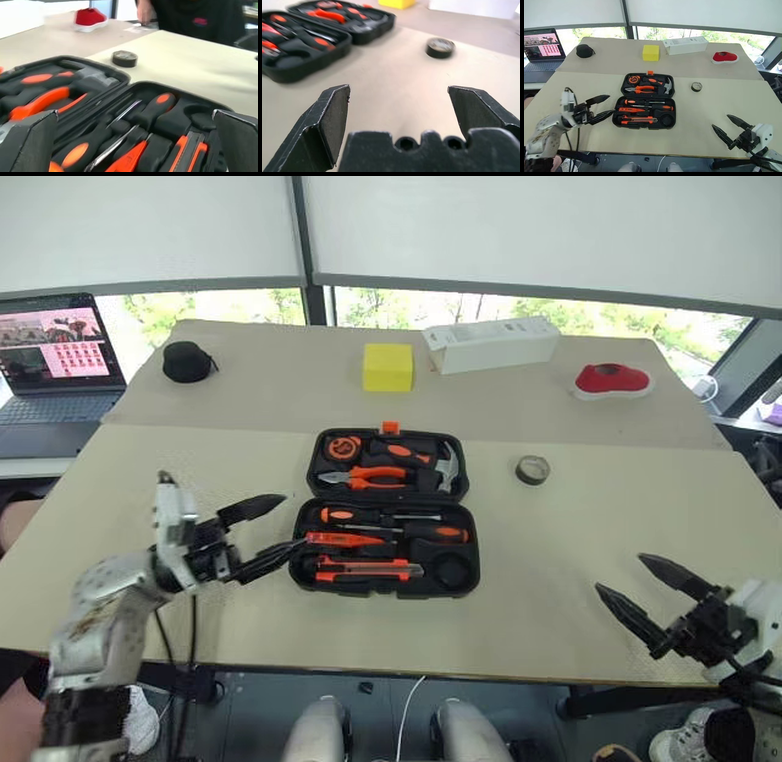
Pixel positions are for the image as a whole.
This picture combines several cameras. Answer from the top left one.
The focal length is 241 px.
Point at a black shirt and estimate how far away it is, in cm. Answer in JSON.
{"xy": [196, 1], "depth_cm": 90.1}
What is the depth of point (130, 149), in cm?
22.5
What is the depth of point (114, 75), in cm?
36.8
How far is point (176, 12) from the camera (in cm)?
94.9
